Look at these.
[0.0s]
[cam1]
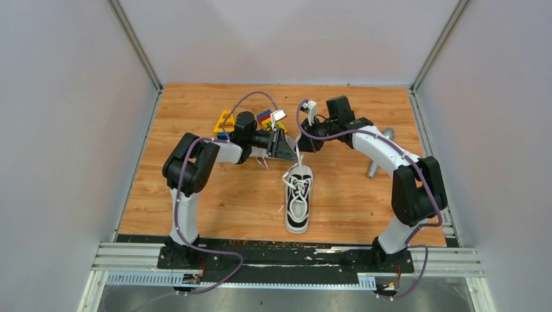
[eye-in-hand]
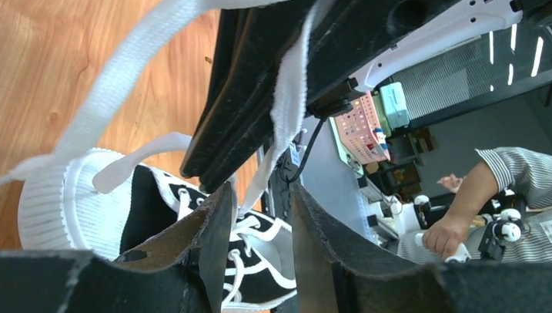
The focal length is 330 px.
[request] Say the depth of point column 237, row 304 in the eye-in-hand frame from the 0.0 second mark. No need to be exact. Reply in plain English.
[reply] The camera sees point column 237, row 304 in the eye-in-hand frame from the 0.0 second mark at a depth of 259 mm.
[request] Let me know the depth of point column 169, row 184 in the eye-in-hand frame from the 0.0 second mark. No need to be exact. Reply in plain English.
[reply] The camera sees point column 169, row 184 in the eye-in-hand frame from the 0.0 second mark at a depth of 223 mm.
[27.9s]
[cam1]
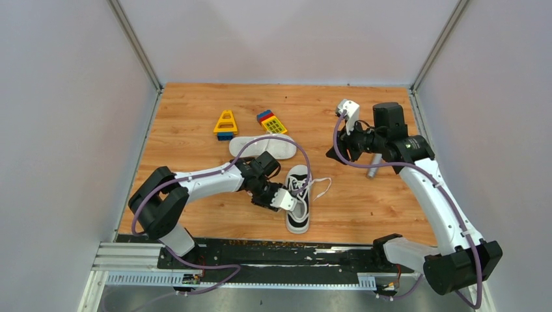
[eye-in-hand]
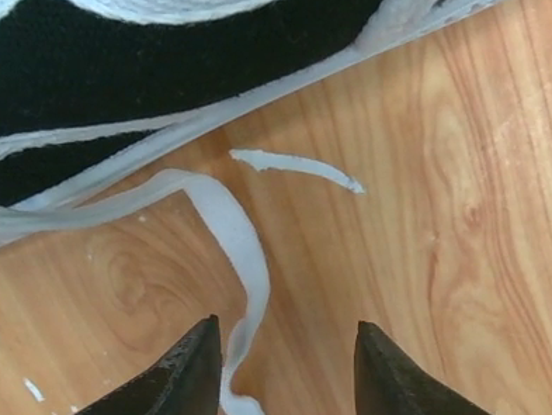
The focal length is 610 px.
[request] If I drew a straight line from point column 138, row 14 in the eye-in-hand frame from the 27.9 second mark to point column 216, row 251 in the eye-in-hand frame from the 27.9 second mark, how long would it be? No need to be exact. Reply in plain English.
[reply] In the real scene, point column 138, row 14 in the eye-in-hand frame from the 27.9 second mark and point column 216, row 251 in the eye-in-hand frame from the 27.9 second mark are separated by 93 mm, point to point.
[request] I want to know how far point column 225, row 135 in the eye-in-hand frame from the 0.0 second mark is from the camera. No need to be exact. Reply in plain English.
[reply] Point column 225, row 135 in the eye-in-hand frame from the 0.0 second mark is at a depth of 100 mm.
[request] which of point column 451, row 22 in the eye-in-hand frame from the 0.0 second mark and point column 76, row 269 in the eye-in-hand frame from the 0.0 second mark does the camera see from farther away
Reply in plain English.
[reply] Of the two, point column 451, row 22 in the eye-in-hand frame from the 0.0 second mark and point column 76, row 269 in the eye-in-hand frame from the 0.0 second mark, the farther is point column 451, row 22 in the eye-in-hand frame from the 0.0 second mark.
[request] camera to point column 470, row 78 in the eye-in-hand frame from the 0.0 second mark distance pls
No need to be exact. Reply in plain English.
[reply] The distance from the camera to point column 470, row 78 in the eye-in-hand frame from the 0.0 second mark comes out to 3827 mm.
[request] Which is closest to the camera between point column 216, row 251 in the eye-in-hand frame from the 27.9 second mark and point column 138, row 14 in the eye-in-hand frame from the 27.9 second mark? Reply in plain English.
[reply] When point column 216, row 251 in the eye-in-hand frame from the 27.9 second mark and point column 138, row 14 in the eye-in-hand frame from the 27.9 second mark are compared by distance to the camera, the closer is point column 138, row 14 in the eye-in-hand frame from the 27.9 second mark.
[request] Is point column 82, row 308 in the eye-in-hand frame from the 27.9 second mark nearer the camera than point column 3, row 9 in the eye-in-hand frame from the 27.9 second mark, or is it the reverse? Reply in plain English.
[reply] Measured from the camera, the closer of point column 82, row 308 in the eye-in-hand frame from the 27.9 second mark and point column 3, row 9 in the eye-in-hand frame from the 27.9 second mark is point column 3, row 9 in the eye-in-hand frame from the 27.9 second mark.
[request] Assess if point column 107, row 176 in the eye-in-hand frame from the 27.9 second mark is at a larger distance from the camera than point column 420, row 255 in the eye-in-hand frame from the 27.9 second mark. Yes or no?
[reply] no
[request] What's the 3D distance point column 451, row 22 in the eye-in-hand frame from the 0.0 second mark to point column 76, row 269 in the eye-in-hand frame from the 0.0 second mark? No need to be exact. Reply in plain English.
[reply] The vector from point column 451, row 22 in the eye-in-hand frame from the 0.0 second mark to point column 76, row 269 in the eye-in-hand frame from the 0.0 second mark has a length of 466 mm.
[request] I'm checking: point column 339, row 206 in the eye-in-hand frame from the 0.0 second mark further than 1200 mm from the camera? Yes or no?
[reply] no
